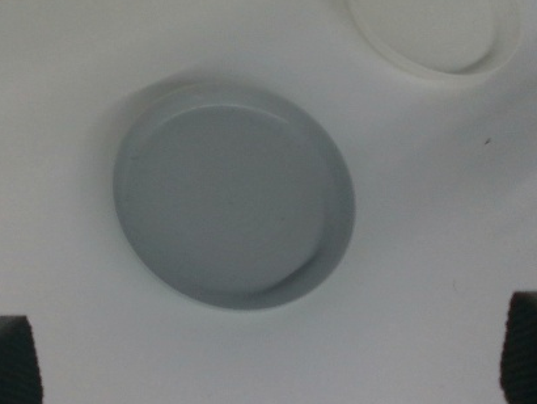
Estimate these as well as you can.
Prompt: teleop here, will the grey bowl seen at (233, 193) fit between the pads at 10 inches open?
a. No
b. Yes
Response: b

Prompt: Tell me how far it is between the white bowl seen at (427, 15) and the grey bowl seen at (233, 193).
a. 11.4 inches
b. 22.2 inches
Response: a

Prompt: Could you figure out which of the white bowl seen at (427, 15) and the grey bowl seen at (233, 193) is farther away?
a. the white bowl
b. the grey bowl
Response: a

